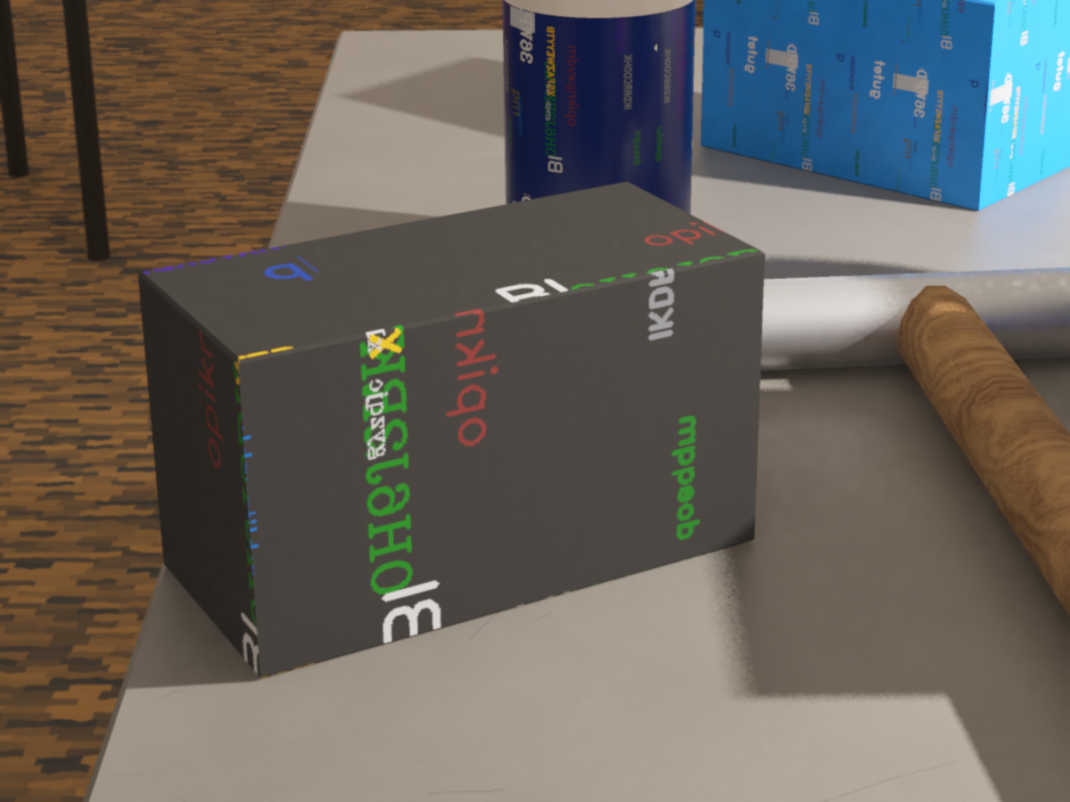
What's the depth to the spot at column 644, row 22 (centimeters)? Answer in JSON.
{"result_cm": 64.8}
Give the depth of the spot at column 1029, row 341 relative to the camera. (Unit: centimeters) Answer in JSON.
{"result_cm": 61.9}
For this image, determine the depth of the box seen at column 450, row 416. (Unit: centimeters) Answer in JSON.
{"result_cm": 46.9}
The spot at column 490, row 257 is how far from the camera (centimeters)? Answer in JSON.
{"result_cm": 49.4}
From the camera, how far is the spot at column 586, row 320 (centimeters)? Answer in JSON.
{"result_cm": 47.8}
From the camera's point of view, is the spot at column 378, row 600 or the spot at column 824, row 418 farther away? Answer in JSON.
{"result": "spot at column 824, row 418"}
